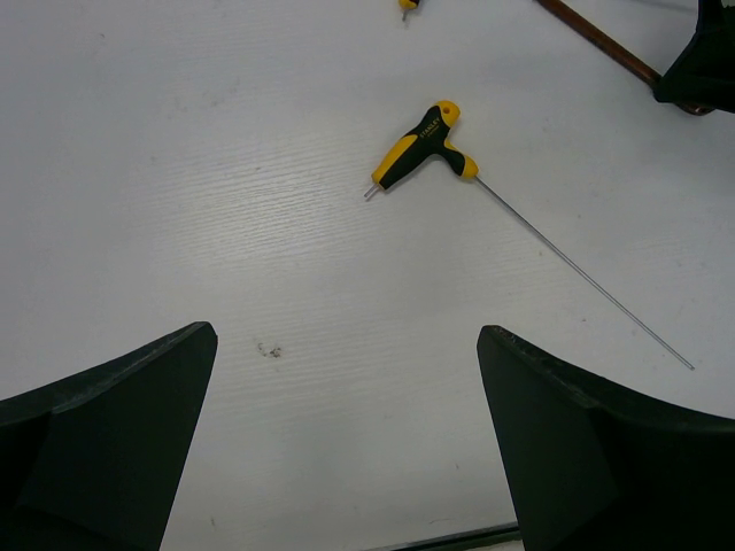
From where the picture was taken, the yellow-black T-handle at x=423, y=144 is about 30.4 cm away.
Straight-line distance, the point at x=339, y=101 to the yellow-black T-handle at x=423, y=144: 7.1 cm.
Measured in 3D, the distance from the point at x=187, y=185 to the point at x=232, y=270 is 7.0 cm.
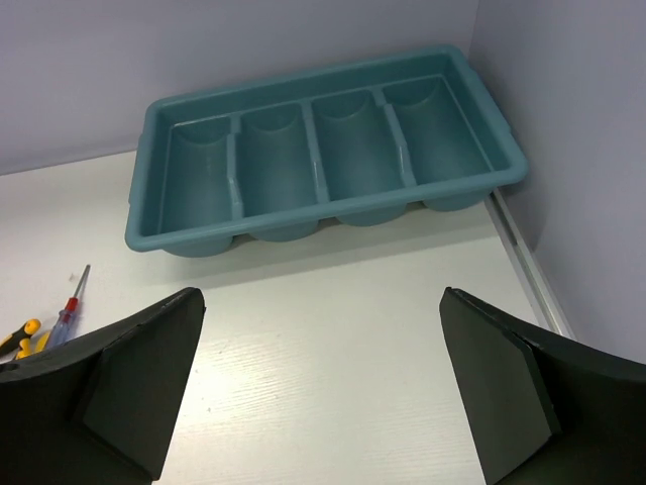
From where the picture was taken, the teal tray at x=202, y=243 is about 51.9 cm away.
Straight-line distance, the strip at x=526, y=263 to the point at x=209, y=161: 50.8 cm.
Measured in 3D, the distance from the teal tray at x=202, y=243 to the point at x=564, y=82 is 47.2 cm.
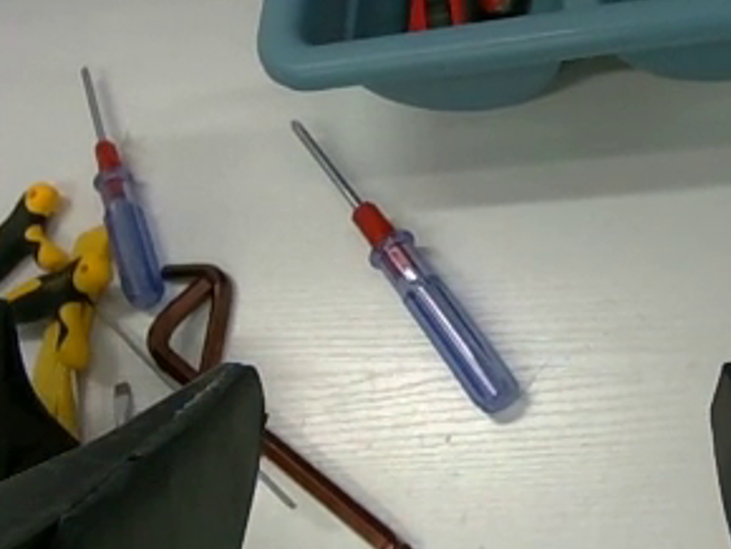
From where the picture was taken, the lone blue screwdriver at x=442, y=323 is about 43.7 cm away.
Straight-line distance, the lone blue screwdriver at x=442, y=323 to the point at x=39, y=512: 34.9 cm.
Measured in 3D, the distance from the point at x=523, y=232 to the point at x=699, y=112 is 9.9 cm.
